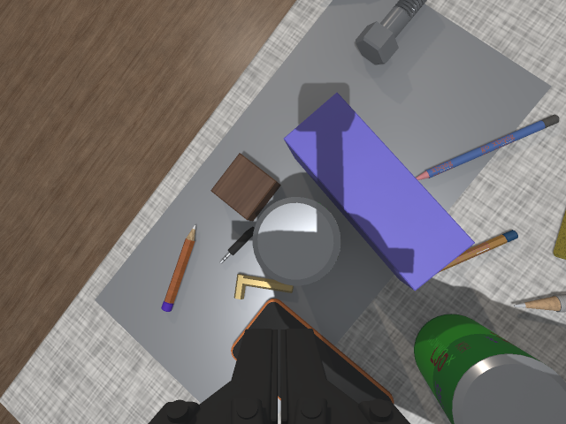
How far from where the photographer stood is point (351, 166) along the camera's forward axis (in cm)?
27.5

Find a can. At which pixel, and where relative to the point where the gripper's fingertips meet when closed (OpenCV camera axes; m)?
(296, 241), offset (0.009, -0.027, 0.105)

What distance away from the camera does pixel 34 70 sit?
56.16 inches

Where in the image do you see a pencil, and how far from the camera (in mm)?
(483,248), 320 mm

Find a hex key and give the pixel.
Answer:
[258, 283]

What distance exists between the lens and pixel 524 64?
0.332 metres

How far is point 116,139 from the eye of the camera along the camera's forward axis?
1.354 meters

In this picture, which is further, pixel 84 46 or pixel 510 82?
pixel 84 46

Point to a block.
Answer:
(377, 193)

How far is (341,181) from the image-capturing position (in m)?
0.275

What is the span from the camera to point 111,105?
4.480ft

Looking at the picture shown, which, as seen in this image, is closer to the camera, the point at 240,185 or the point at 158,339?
the point at 240,185

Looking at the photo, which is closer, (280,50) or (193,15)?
(280,50)

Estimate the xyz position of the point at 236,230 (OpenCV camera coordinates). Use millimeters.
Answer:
(-45, 18, 362)

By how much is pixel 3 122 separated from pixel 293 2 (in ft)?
3.891

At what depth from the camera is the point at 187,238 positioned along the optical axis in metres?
0.359

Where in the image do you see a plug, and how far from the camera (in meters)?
(239, 244), 0.352 meters

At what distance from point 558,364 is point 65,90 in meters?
1.623

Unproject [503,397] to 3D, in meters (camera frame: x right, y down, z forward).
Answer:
(0.123, 0.103, 0.206)

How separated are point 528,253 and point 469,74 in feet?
0.549

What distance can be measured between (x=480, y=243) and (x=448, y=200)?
0.046 metres

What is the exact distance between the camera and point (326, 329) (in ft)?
1.123
